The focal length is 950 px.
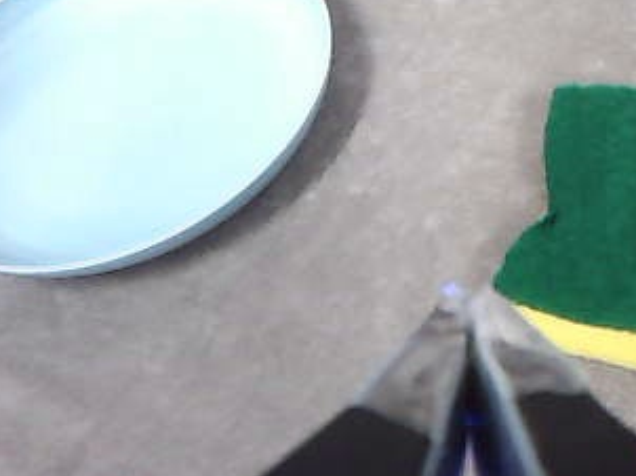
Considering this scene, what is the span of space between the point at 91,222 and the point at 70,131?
0.058 m

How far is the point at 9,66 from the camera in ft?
1.619

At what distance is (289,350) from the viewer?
0.374 meters

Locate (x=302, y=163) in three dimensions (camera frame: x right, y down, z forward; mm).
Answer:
(-7, -33, 422)

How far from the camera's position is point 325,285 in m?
0.385

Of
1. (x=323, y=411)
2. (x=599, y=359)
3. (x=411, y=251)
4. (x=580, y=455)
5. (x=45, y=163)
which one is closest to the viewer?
(x=580, y=455)

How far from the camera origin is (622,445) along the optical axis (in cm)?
8.9

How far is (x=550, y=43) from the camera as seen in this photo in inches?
16.51

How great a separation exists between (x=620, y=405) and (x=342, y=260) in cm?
12.5

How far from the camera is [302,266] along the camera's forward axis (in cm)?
39.3

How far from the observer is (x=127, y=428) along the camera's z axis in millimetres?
376

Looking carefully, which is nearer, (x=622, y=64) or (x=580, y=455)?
(x=580, y=455)

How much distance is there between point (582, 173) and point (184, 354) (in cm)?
16.8

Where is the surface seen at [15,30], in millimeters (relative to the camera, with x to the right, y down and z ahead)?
(-149, -105, 498)

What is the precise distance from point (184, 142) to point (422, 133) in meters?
0.108

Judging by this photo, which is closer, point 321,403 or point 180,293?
point 321,403

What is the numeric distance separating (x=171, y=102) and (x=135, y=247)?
96 mm

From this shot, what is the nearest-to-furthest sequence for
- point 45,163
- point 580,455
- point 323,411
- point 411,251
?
point 580,455 < point 323,411 < point 411,251 < point 45,163

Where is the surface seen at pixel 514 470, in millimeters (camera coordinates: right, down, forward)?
(19, 23, 94)

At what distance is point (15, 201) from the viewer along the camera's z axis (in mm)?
446

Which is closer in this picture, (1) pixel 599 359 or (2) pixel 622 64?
(1) pixel 599 359

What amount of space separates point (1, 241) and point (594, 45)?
269 millimetres

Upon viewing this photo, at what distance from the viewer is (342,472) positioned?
0.087 meters
